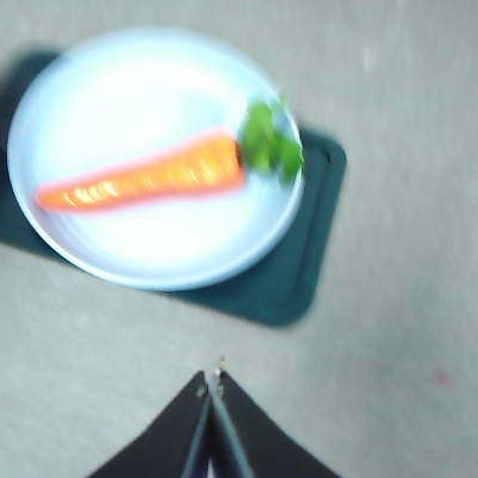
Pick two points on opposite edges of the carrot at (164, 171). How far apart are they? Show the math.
Real size ≈ 13.5 cm
Edge pixels: (37, 200), (238, 155)
Size in pixels = √((238 - 37)² + (200 - 155)²) = 206 px
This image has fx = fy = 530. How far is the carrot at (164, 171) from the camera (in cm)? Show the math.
Depth = focal length · real size / size in pixels = 530 · 13.5 / 206 = 34.7 cm
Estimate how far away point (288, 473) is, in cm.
8.3
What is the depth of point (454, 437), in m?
0.34
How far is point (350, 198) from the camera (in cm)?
39.9
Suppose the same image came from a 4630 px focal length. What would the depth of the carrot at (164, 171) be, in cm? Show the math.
Depth = focal length · real size / size in pixels = 4630 · 13.5 / 206 = 303.4 cm
